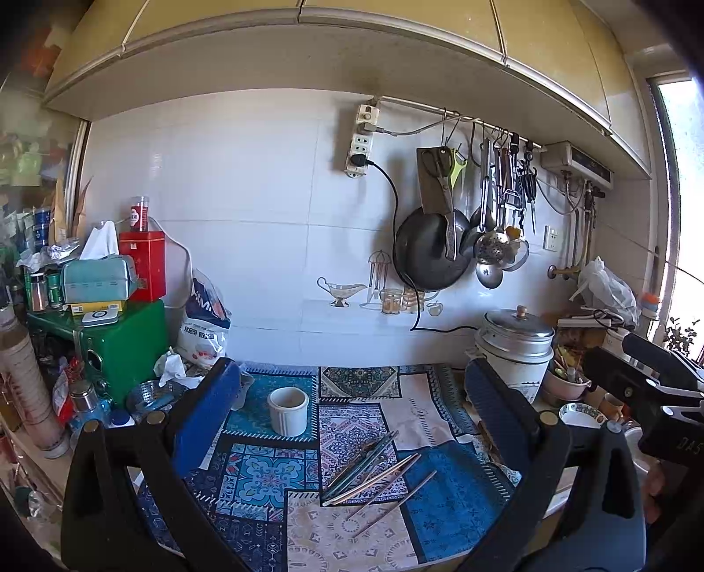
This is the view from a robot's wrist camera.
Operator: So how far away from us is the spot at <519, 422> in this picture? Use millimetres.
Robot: I'd estimate 68 mm.
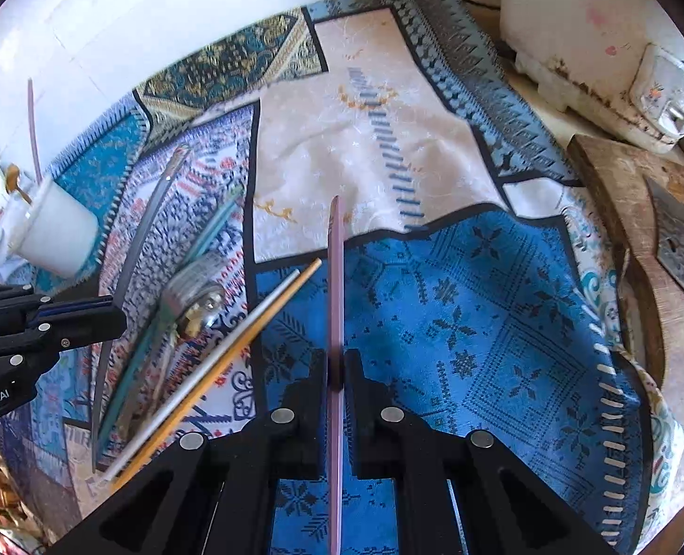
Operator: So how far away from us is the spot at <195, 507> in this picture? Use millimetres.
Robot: I'd estimate 45 mm.
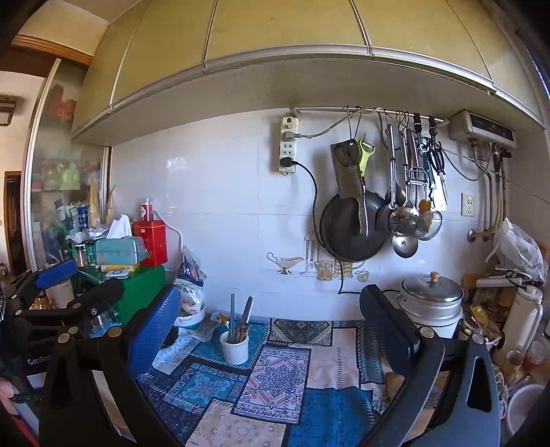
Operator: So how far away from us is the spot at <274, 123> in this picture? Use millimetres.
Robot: I'd estimate 697 mm.
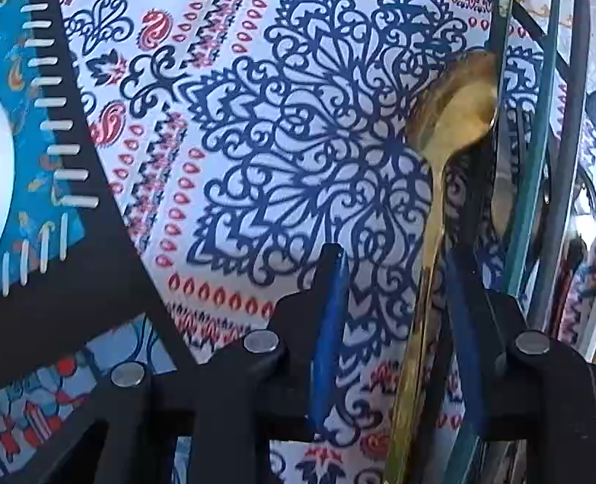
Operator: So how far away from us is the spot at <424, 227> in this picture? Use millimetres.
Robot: I'd estimate 139 mm.
